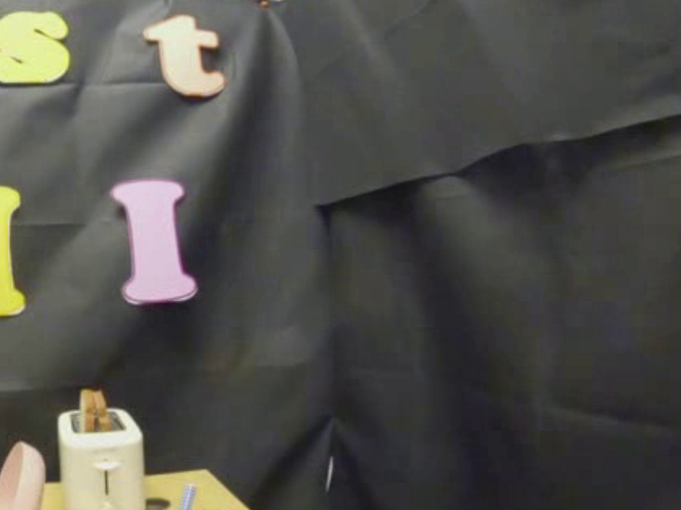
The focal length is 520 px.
Question: Who's closer to the camera, point column 313, row 436 or point column 140, row 271?
Answer: point column 140, row 271

Question: How far from point column 294, row 434 is point column 7, row 395? A rough figure will do.
Answer: about 26 inches

Question: i need the depth for point column 506, row 387
A rough figure will do.
Answer: about 33 inches

Question: Point column 294, row 434 or point column 4, row 131: which one is nearer the camera?
Answer: point column 4, row 131

Question: Looking at this photo, what's the depth of point column 7, row 395? A rough figure will do.
Answer: about 33 inches

Question: Please report the distance between the lens and point column 23, row 305. A rough figure will do.
Answer: about 35 inches

